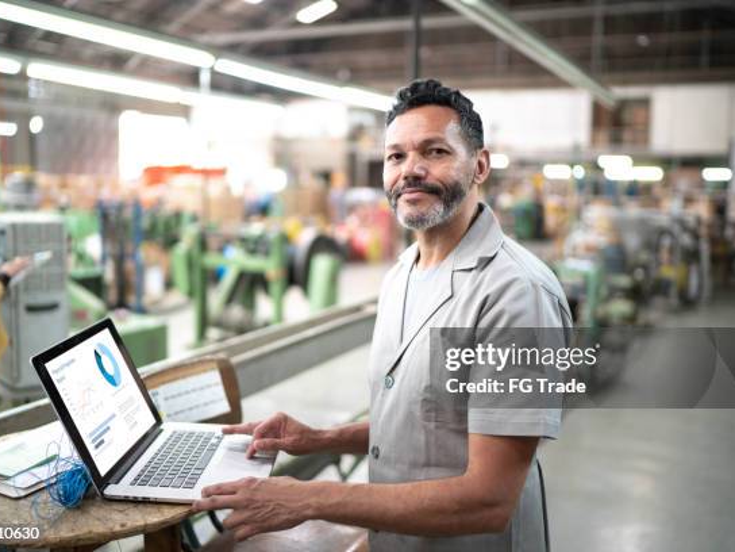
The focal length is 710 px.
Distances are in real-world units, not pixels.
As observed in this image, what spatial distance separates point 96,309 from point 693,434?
4.50 meters

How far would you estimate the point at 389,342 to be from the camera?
1.70 metres

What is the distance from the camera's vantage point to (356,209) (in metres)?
16.5

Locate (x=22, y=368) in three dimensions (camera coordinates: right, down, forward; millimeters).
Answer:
(-1893, 507, 3843)

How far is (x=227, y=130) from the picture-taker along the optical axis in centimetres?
1891

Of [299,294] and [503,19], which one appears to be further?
[299,294]

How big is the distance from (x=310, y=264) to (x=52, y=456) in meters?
6.12

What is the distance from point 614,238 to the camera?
28.6 feet

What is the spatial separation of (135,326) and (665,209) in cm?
1137

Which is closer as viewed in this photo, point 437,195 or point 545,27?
point 437,195

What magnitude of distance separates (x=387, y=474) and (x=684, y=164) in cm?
1806

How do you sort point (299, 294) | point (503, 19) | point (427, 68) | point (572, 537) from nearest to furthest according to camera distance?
point (572, 537) → point (503, 19) → point (299, 294) → point (427, 68)

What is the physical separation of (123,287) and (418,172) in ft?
23.6

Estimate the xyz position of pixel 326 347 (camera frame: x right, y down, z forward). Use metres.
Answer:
(-0.26, 0.44, 4.40)

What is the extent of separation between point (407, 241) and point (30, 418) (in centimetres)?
430

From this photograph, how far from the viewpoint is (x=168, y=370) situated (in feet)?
7.34

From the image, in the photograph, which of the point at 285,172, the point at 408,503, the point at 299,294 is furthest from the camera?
the point at 285,172

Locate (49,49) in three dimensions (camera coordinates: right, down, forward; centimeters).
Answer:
(-538, -383, 1186)

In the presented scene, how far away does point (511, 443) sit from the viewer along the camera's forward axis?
1.39 m

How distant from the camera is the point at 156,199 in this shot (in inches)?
402

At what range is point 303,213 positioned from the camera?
1645 cm

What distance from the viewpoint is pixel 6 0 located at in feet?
9.03
